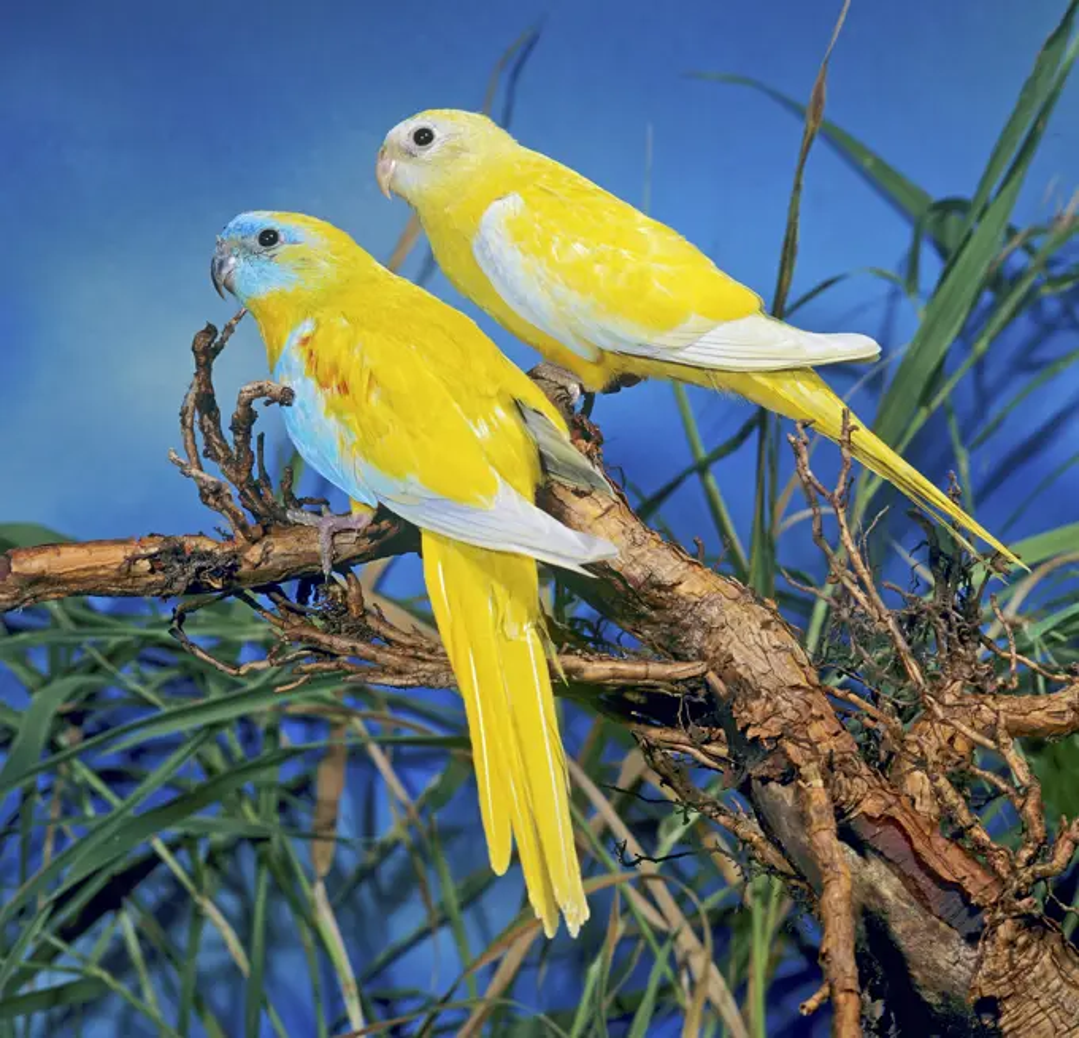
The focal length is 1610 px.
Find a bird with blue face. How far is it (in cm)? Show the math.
Pixel: (440, 480)
Edge pixels: (313, 219), (586, 918)
Size in the image = √((586 - 313)² + (918 - 219)²) = 750 px
Actual size ≈ 19.4 cm
Depth = focal length × actual size / size in the image = 1610 × 19.4 / 750 = 41.6 cm
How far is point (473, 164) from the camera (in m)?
0.461
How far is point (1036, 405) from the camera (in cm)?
51.2
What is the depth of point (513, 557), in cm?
40.7
